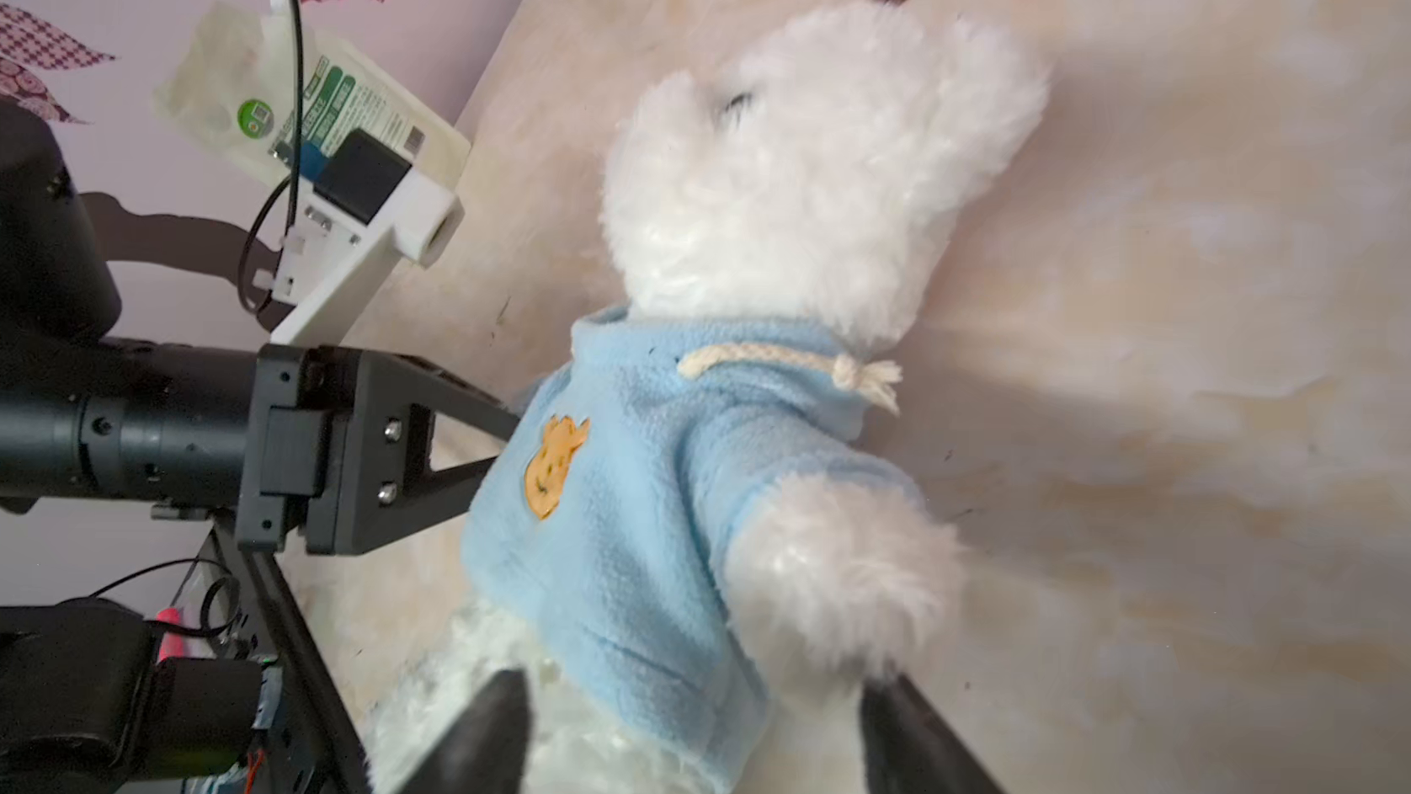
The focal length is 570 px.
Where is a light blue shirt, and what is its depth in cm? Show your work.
Pixel: (610, 572)
Endpoints: (572, 680), (807, 322)
Apparent size = sqrt((807 - 572)**2 + (680 - 322)**2) = 428 px
Actual size ~ 9.9 cm
Depth = focal length * actual size / apparent size = 570 * 9.9 / 428 = 13.2 cm
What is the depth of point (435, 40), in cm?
67.1
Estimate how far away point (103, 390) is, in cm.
19.2
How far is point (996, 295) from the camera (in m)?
0.205
